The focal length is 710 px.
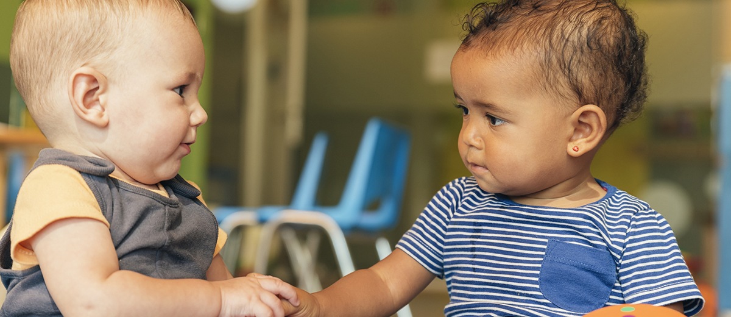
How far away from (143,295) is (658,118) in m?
4.19

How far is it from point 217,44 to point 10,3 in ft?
4.85

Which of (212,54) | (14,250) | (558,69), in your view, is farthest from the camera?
(212,54)

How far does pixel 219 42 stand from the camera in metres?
4.12

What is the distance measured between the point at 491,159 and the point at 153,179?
1.31ft

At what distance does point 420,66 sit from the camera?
4.55 meters

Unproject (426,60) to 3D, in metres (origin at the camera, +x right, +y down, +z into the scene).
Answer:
(0.39, -0.62, 4.54)

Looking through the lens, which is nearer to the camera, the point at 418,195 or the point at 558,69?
the point at 558,69

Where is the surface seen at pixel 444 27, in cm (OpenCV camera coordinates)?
(50, -82, 451)

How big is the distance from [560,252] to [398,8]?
3880 mm

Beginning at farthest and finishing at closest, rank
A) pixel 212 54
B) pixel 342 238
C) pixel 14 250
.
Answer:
pixel 212 54 > pixel 342 238 > pixel 14 250

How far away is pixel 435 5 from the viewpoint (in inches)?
179

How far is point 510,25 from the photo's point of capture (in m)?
0.90

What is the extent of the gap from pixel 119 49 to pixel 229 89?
11.9 feet

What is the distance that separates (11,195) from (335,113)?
2340 mm

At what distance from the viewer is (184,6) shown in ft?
2.58

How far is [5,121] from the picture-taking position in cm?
278

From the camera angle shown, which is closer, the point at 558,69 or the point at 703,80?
the point at 558,69

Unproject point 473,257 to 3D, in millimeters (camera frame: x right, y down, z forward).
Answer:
(139, 127, 919)

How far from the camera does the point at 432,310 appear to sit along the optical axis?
3.22 meters

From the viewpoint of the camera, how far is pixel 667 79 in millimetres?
4250

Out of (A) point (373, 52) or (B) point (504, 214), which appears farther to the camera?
(A) point (373, 52)

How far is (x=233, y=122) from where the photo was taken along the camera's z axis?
171 inches
